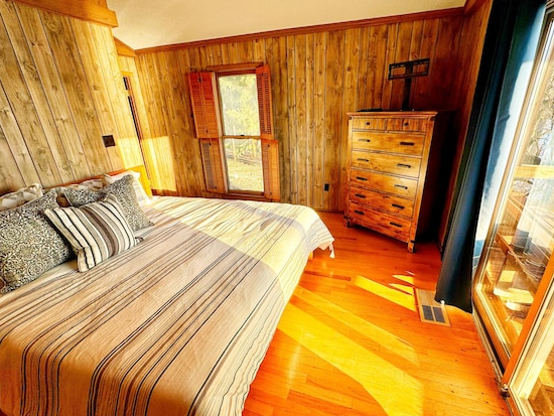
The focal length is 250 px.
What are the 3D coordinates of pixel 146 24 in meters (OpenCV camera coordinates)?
(-1.63, -2.31, 3.38)

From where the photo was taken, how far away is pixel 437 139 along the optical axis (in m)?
2.25

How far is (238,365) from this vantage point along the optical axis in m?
0.96

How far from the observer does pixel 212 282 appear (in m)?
1.31

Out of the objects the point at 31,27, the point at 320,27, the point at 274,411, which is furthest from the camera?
the point at 320,27

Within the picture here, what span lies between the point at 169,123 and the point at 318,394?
14.0 ft

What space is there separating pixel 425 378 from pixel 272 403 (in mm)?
853

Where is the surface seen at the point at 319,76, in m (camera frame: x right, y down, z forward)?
(0.56, -1.68, 3.24)

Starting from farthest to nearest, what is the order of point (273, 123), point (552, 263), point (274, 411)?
point (273, 123), point (274, 411), point (552, 263)

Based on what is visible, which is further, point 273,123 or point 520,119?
point 273,123

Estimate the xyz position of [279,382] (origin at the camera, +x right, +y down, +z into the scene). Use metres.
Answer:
(0.02, 0.97, 1.40)

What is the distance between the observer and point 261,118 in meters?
3.57

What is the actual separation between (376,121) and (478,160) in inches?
47.0

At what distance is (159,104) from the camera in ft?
13.9

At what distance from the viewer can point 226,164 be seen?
4184 mm

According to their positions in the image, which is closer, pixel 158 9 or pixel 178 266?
pixel 178 266

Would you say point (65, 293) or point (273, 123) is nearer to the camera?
point (65, 293)

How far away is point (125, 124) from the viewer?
8.85 ft

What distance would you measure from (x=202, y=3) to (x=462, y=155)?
3.07 m

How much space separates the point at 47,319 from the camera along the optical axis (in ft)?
3.71

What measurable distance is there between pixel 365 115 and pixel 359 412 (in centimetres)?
245

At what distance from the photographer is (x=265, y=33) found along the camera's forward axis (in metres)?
3.29

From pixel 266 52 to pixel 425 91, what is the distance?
2.05 meters
